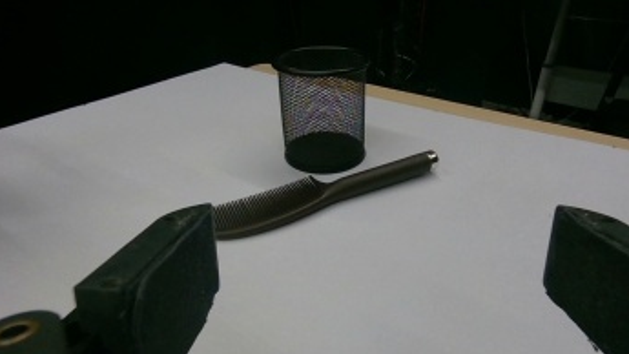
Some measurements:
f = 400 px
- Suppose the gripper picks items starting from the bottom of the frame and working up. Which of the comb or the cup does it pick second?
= the cup
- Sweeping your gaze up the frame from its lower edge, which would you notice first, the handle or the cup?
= the handle
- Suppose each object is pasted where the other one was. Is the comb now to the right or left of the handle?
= right
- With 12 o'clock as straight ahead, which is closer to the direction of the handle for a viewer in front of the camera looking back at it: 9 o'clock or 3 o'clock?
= 9 o'clock
